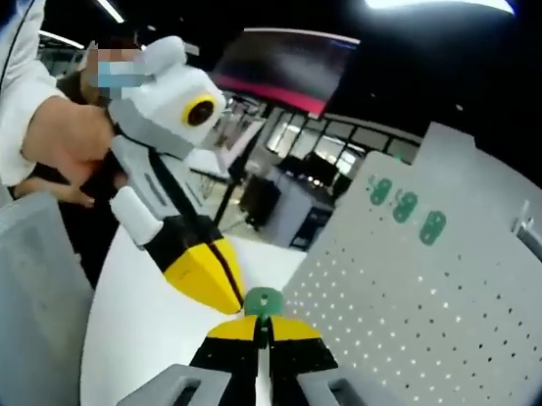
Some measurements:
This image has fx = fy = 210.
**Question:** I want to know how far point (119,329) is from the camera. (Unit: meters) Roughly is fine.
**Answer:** Close to 0.19 meters.

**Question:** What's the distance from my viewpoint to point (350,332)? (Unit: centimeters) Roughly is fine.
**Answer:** 25 centimeters from the camera.

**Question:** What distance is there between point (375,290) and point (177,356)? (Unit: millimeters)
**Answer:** About 295 millimeters.

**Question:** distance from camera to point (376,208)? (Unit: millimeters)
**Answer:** 284 millimeters from the camera.

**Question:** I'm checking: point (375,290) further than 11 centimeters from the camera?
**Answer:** yes

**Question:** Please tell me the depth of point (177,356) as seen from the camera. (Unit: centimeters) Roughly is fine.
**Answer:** Around 21 centimeters.

